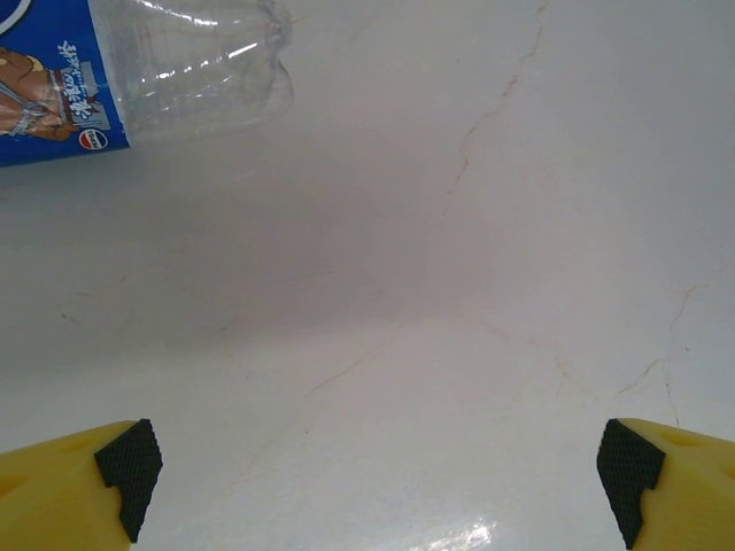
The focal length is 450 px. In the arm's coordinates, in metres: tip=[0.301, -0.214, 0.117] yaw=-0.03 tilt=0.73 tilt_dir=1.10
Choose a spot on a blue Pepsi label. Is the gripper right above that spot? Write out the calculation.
Blue Pepsi label: pixel (57, 103)
Going straight down, the gripper lands at: (289, 406)
Offset right in the image ≈ -0.081 m
Offset up in the image ≈ 0.097 m
Image right, in the arm's axes = (cos(yaw), sin(yaw)) = (cos(-0.03), sin(-0.03)) = (1.000, -0.030)
Image up, in the arm's axes = (-sin(yaw), cos(yaw)) = (0.030, 1.000)
Move = offset right × image right + offset up × image up = -0.081 × (1.000, -0.030) + 0.097 × (0.030, 1.000) = (-0.078, 0.099) m
New position = tip + move = (0.301, -0.214) + (-0.078, 0.099) = (0.223, -0.115) m
Length of the move = √((-0.078)² + 0.099²) = 0.126 m
Lined up (within 0.02 m)? 0.126 ≥ 0.02, so no
